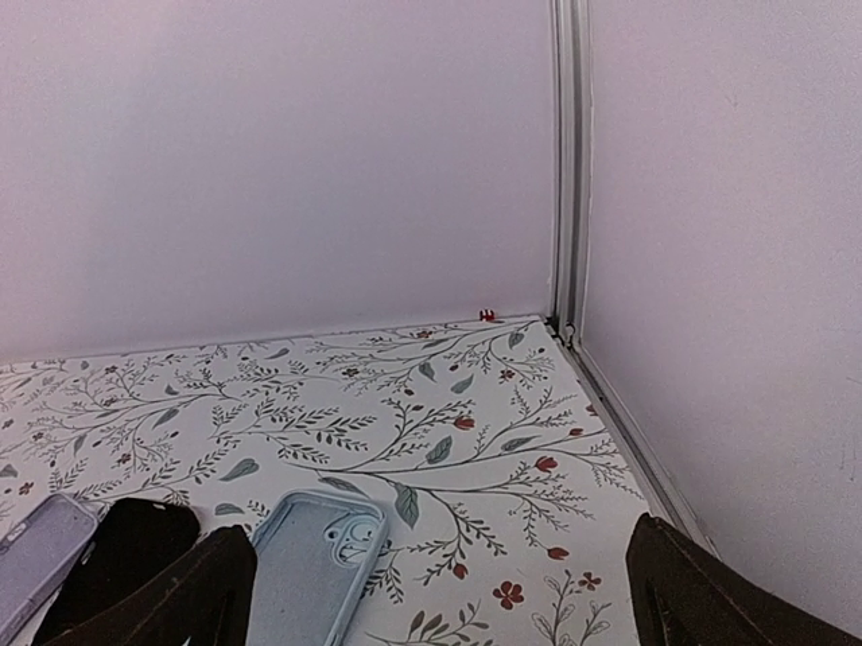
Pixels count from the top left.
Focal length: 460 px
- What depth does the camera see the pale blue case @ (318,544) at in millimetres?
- 247 mm.
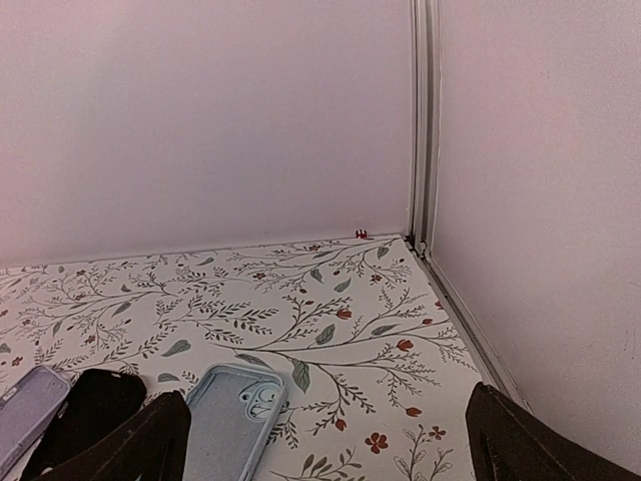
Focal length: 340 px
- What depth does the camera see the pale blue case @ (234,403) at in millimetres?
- 247 mm.
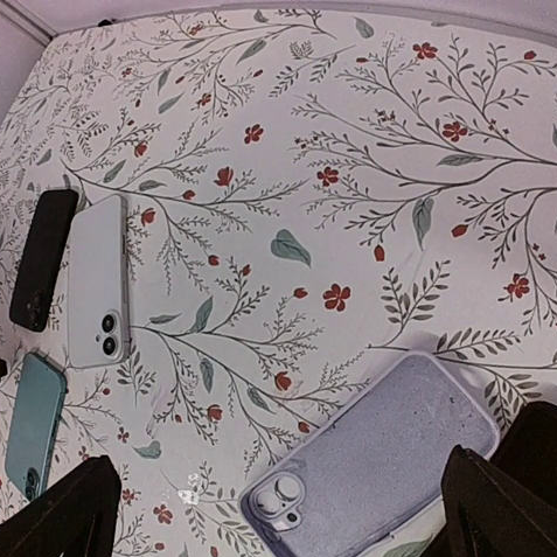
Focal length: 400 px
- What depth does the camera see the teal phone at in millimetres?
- 318 mm.
